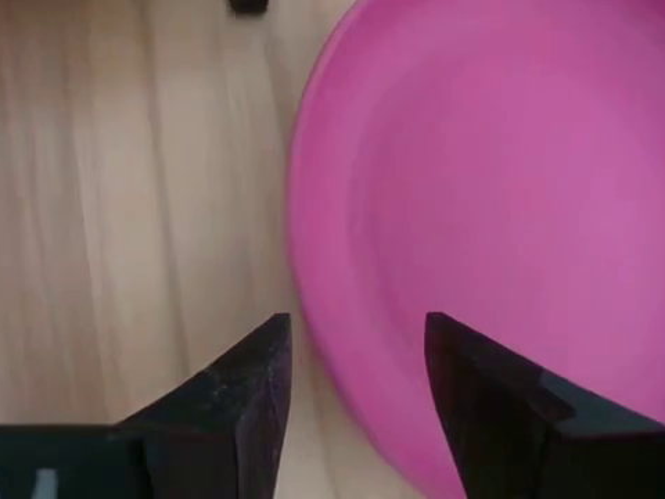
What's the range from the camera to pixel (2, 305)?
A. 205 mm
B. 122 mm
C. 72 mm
B
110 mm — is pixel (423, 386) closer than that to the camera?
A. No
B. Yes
A
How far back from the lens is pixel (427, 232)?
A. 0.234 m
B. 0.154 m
B
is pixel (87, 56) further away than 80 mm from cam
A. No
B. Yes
B
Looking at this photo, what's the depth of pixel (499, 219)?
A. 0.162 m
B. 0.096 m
A
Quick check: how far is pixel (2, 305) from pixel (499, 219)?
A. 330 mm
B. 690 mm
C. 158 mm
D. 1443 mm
C
